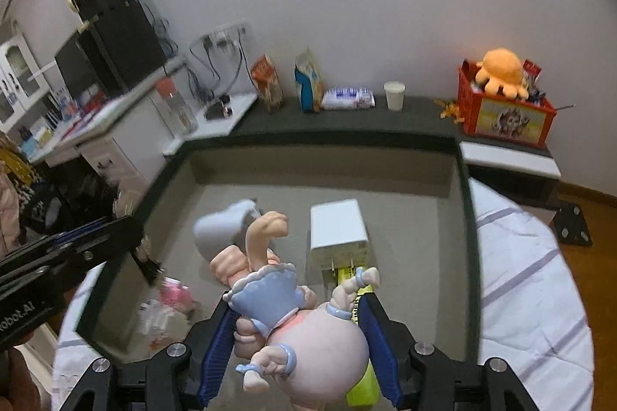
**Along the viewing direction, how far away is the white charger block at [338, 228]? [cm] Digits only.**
18.4

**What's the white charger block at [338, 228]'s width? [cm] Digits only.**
3.8

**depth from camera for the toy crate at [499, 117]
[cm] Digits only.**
59.8

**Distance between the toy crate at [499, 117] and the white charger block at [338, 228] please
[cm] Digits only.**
80.9

